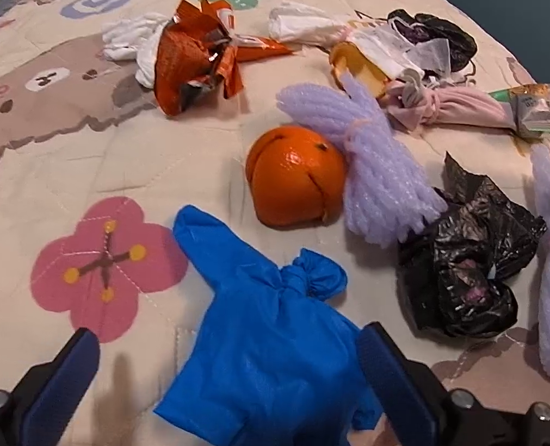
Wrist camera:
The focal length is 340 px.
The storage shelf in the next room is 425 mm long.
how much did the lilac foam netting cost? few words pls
Can't tell from the photo.
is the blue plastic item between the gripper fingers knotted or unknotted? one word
Knotted
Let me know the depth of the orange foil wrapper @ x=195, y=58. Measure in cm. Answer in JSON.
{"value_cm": 19.7}
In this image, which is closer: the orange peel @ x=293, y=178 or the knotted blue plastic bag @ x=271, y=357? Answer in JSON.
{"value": "knotted blue plastic bag"}
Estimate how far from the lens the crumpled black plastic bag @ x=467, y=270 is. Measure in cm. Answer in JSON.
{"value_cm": 12.0}
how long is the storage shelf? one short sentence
The storage shelf is 425 mm long.
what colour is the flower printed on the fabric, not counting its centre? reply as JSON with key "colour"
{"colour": "pink"}
